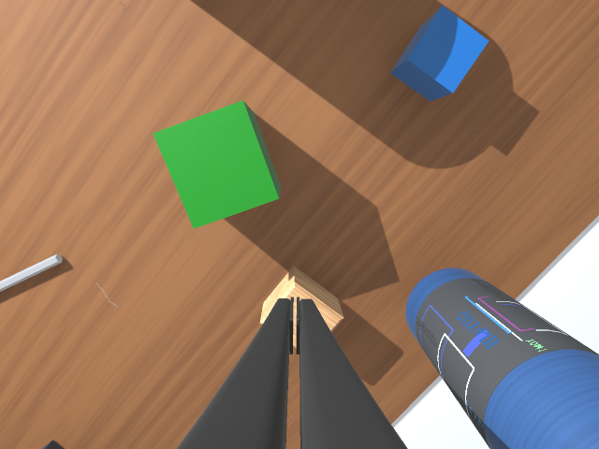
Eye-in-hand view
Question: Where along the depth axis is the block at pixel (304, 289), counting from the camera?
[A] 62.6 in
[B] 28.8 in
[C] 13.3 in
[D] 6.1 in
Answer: D

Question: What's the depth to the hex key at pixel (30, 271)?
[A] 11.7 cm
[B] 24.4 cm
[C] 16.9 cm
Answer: C

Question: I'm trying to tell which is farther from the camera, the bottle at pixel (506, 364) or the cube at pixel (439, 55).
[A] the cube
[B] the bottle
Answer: A

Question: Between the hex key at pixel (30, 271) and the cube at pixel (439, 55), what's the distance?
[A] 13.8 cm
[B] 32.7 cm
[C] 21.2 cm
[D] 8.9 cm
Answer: C

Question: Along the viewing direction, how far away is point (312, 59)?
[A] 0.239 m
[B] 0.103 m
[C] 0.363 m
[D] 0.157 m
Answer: D

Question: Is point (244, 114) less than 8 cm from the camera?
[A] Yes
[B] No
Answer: B

